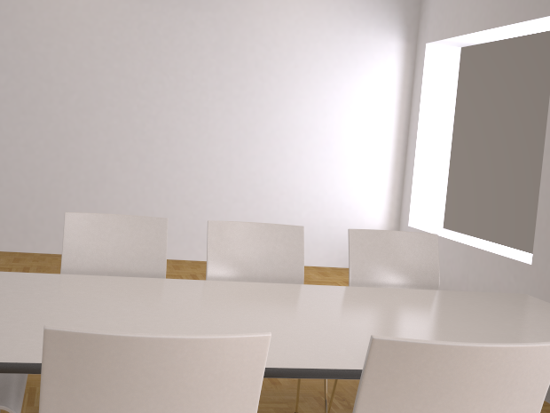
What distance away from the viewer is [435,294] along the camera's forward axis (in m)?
3.46

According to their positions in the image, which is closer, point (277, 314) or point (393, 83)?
point (277, 314)

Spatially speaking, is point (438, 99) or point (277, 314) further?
point (438, 99)

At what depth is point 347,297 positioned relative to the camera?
10.5ft

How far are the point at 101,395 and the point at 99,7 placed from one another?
6.62 m

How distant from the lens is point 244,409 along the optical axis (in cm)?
174

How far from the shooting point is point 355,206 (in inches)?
337

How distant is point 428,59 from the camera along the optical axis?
8339mm

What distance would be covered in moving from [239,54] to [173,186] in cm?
152

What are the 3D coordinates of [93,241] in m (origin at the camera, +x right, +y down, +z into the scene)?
(-0.83, 0.16, 3.56)

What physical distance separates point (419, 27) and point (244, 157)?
93.1 inches

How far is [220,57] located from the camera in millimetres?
8016

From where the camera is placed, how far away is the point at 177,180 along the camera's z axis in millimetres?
8043

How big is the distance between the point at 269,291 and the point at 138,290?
1.76 feet

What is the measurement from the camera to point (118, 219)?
3.62 meters

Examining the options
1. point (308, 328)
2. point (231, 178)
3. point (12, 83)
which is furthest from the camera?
point (231, 178)

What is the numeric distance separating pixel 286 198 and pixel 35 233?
260cm

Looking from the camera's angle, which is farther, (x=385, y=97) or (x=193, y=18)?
(x=385, y=97)

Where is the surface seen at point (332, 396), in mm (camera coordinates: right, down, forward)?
(277, 925, 3877)

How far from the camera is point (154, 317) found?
258cm

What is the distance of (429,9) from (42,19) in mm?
3963

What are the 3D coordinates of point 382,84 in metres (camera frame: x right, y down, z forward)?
(1.15, -1.31, 8.48)

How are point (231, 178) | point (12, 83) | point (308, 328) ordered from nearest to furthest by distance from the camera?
point (308, 328) < point (12, 83) < point (231, 178)
